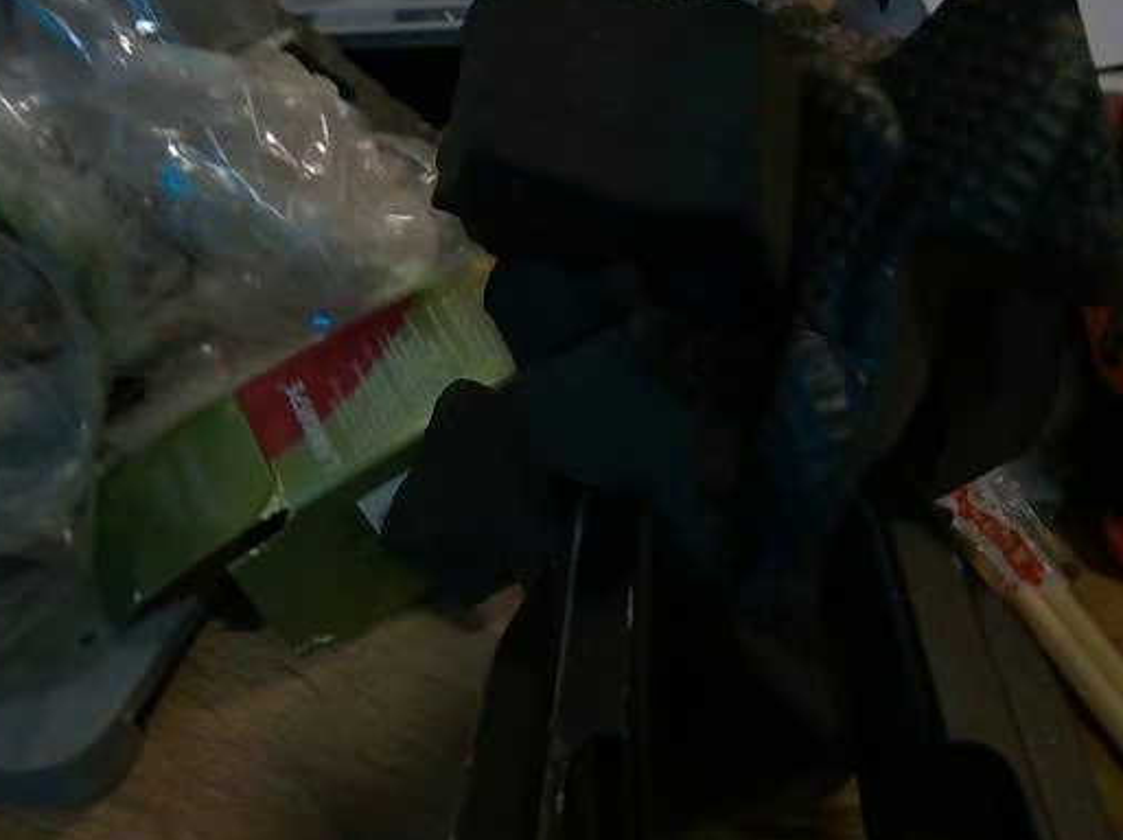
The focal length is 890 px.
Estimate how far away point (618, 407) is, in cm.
8.4
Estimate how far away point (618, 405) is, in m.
0.08
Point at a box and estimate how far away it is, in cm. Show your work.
Pixel: (255, 488)
Edge pixels: (260, 377), (393, 611)
Apparent span = sqrt((393 - 260)^2 + (611 - 377)^2) = 269 px
Actual span: about 4.8 cm
Depth = focal length * actual span / apparent span = 890 * 4.8 / 269 = 15.9 cm
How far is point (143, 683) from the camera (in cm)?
13.8
